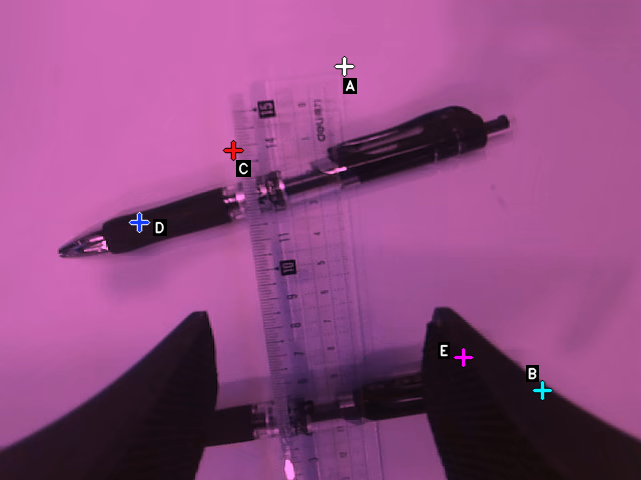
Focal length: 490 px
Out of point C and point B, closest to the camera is point B.
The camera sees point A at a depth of 15.7cm.
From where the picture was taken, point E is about 9.3cm away.
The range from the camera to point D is 15.3cm.
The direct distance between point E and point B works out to 1.5cm.
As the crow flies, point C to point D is 3.7cm.
